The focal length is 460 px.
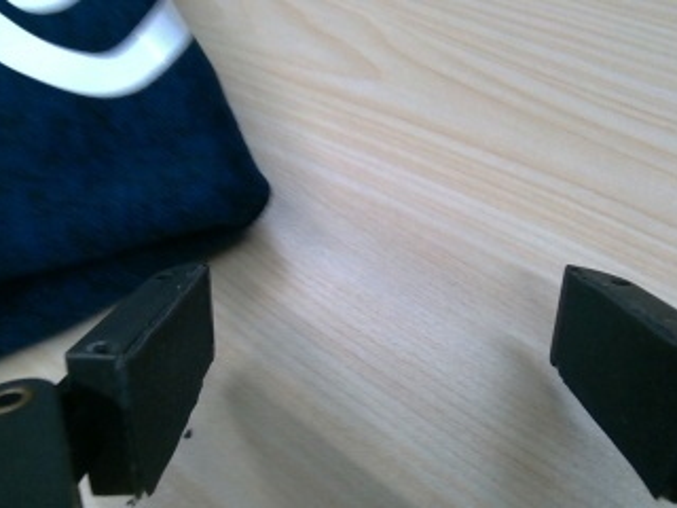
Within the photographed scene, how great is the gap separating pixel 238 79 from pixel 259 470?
0.13 meters

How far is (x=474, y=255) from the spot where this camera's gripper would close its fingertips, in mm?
32

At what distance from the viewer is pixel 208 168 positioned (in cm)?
12.7

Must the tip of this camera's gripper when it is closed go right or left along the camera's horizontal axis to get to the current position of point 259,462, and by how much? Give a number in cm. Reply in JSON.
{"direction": "left", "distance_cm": 2.6}

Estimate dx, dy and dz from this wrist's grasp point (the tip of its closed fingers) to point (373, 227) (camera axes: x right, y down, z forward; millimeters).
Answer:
(1, -14, 19)

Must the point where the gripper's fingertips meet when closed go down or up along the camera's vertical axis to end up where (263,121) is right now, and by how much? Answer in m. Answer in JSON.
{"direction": "up", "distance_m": 0.051}

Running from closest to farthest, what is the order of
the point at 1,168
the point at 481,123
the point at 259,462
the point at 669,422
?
1. the point at 669,422
2. the point at 259,462
3. the point at 1,168
4. the point at 481,123

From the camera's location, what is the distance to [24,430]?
2.03 inches

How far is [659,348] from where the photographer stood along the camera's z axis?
0.07 metres

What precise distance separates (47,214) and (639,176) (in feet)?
0.55

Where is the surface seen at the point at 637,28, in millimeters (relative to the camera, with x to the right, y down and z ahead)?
(114, -86, 174)

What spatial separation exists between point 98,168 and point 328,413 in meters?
0.09

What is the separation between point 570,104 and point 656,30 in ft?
0.19

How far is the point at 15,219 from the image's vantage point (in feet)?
0.38

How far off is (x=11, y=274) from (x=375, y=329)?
0.09 metres

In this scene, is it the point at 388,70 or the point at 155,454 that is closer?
the point at 155,454

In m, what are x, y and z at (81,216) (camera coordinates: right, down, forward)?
(-0.066, -0.010, 0.117)

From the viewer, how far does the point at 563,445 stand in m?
0.10

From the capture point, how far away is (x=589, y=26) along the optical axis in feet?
0.58

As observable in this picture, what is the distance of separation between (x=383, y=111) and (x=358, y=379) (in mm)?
91

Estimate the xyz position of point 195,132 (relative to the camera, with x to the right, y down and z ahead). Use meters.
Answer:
(-0.042, -0.036, 0.136)

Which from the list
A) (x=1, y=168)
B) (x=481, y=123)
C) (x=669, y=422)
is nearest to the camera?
(x=669, y=422)

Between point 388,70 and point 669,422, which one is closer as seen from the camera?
point 669,422

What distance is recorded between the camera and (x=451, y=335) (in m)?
0.11

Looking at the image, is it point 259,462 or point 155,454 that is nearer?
point 155,454

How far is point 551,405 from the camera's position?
0.345 feet

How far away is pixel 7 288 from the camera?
0.11 meters
